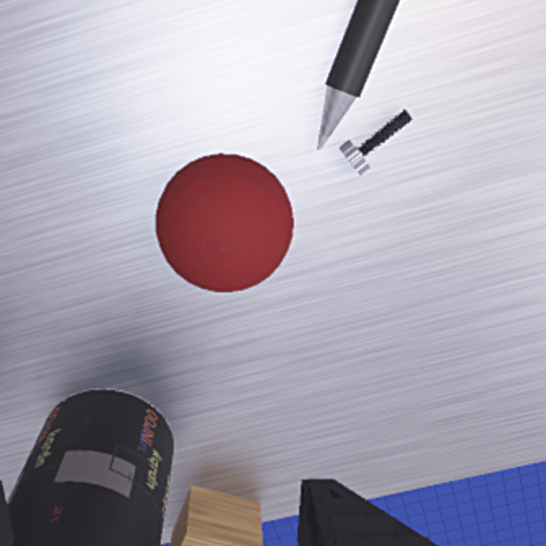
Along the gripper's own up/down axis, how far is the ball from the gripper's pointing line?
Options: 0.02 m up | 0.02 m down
0.02 m up
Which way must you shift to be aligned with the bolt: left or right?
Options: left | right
right
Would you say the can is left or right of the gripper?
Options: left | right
left
